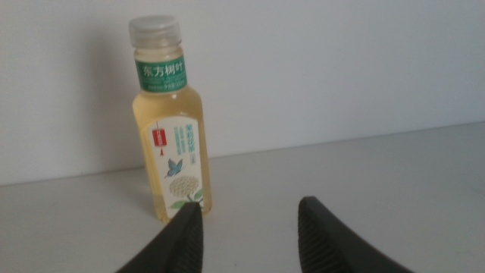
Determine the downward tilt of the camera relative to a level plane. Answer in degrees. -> 30 degrees
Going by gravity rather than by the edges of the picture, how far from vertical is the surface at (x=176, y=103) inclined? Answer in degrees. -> 24 degrees
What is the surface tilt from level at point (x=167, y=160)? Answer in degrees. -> 90 degrees
